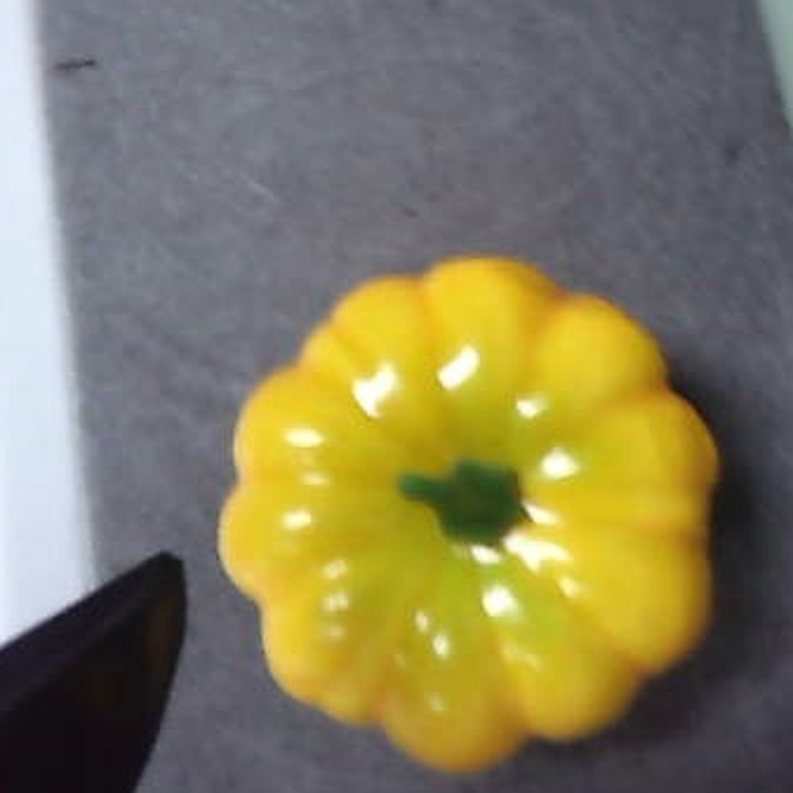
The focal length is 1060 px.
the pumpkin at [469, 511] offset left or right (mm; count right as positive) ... -8
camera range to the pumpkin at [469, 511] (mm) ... 156
